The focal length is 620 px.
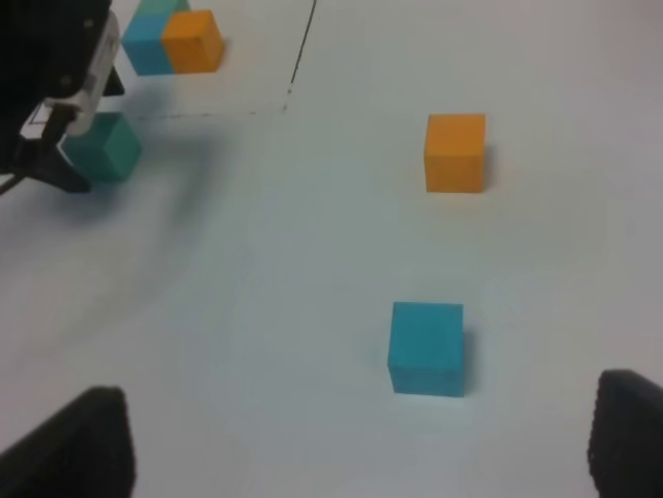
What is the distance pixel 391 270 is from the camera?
436 mm

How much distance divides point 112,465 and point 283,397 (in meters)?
0.287

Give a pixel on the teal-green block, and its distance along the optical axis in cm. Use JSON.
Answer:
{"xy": [105, 148], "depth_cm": 51.0}

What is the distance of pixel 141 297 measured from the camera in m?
0.462

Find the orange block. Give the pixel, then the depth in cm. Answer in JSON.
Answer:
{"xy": [455, 153], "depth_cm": 43.3}

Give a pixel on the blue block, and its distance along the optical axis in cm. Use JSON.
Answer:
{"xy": [425, 350], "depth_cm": 35.2}

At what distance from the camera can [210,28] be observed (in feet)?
1.957

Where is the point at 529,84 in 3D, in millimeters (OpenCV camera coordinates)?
(167, -140, 523)

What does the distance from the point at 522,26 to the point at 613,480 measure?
21.12 inches

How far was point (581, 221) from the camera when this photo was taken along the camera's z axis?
0.430 m

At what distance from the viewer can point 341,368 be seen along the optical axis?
15.61 inches

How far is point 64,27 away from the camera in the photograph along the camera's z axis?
1.216ft

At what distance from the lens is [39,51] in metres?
0.370

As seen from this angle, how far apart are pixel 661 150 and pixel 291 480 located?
34.4 centimetres

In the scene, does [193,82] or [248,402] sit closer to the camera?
[248,402]

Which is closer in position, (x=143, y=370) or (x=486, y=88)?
(x=143, y=370)

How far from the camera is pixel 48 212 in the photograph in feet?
1.768

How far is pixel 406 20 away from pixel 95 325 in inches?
15.79

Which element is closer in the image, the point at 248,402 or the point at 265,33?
the point at 248,402

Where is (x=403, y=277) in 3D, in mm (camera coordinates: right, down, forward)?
(51, 17, 430)
